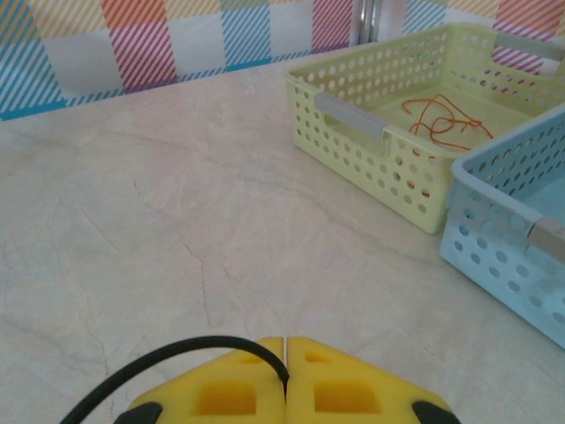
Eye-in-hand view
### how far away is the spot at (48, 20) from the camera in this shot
52.2 centimeters.

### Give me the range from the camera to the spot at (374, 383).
6.9 centimeters.

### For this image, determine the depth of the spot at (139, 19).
57.4 centimeters.

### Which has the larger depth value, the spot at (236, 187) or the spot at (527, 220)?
The spot at (236, 187).

